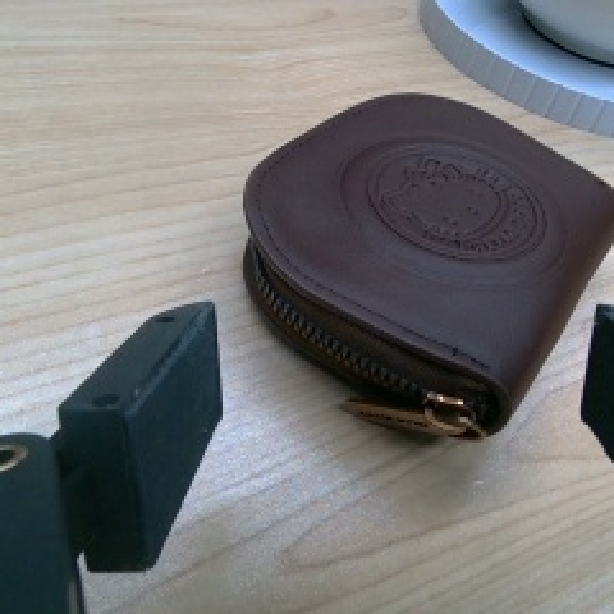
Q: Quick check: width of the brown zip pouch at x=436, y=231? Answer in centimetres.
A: roughly 8.4 cm
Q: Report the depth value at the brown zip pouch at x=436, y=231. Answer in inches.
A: roughly 5.5 in
